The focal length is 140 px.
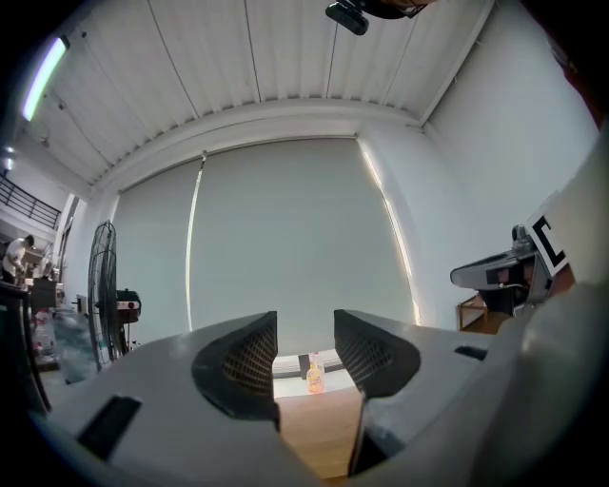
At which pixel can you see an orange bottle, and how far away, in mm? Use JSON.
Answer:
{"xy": [313, 376], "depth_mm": 691}

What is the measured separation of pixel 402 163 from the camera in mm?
1081

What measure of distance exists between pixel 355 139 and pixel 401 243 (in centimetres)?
126.0

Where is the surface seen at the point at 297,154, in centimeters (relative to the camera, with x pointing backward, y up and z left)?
(-129.5, 86.6, 7.6)

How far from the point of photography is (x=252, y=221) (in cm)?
108.1

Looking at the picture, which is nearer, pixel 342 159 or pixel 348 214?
pixel 348 214

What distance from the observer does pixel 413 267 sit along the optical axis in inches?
38.08

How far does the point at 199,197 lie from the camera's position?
3.733ft

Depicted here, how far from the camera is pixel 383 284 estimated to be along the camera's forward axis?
979 mm

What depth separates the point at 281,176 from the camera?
1.208 meters

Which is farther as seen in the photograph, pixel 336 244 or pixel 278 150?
pixel 278 150

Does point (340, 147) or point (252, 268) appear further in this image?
point (340, 147)

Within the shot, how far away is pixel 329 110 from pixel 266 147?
77.6cm

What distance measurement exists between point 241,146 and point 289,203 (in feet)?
3.046

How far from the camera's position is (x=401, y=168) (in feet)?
3.475

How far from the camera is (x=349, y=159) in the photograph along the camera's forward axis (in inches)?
51.29

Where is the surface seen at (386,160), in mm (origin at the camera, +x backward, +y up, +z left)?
(-1086, 732, -729)

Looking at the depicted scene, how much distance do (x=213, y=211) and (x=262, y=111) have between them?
3.606 feet
